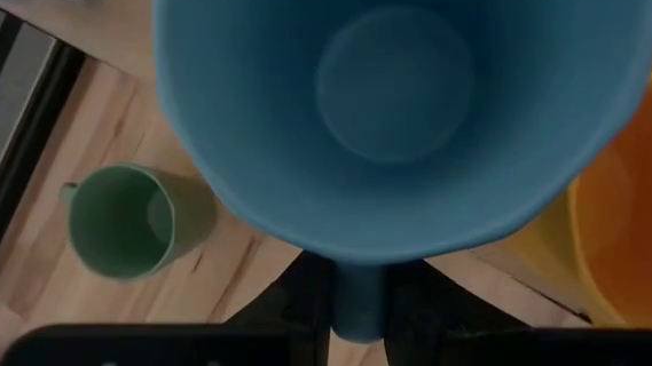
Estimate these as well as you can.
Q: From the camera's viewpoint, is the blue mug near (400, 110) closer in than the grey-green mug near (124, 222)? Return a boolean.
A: true
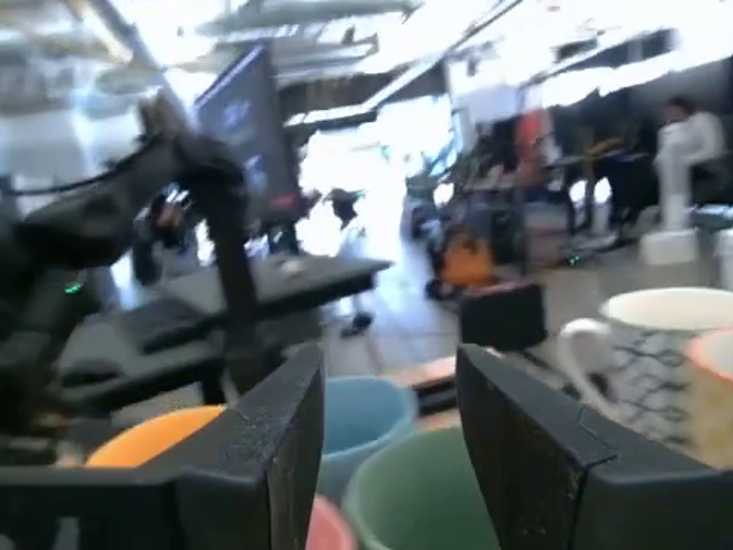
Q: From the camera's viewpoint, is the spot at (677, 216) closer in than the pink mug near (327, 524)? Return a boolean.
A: false
